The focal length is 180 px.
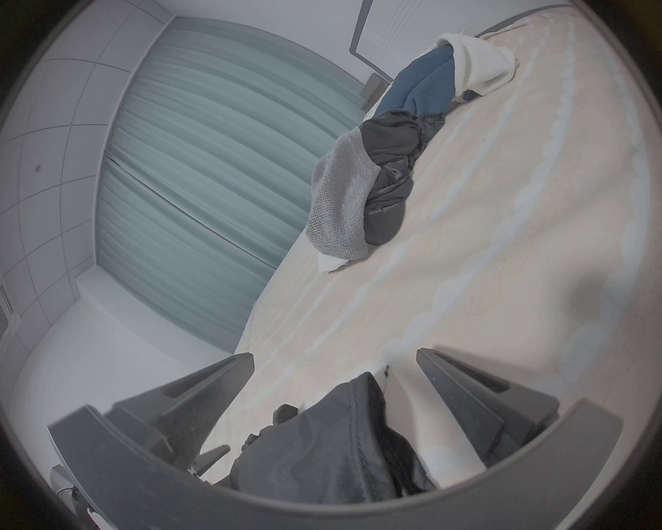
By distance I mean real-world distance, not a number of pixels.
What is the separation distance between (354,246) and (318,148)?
4.369ft

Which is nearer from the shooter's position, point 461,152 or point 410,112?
point 461,152

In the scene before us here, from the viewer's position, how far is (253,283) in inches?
66.22

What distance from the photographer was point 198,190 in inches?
49.04

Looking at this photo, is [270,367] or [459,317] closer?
[459,317]

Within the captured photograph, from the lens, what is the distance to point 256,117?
1047 mm

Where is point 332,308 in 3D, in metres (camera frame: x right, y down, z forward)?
(0.002, 0.057, 0.230)

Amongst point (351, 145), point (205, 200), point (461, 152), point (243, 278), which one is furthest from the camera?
point (243, 278)

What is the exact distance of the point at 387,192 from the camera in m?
0.215

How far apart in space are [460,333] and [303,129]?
1514 millimetres

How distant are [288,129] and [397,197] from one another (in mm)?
1364

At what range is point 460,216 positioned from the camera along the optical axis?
12.3 centimetres

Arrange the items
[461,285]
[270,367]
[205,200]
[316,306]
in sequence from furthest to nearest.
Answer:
[205,200], [270,367], [316,306], [461,285]

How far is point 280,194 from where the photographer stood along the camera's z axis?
1.341 meters

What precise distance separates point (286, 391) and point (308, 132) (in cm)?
150.2

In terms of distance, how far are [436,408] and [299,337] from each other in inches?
9.08

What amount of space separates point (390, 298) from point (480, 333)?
8.1 centimetres

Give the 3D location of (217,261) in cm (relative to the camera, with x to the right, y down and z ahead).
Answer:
(-109.5, -3.9, 154.7)

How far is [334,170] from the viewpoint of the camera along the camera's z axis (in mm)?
212

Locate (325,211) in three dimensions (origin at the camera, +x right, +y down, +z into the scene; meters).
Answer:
(-0.006, -0.064, 0.206)

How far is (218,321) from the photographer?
73.71 inches

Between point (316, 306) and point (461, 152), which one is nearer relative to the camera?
point (461, 152)

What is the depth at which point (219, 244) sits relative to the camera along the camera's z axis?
1477 mm
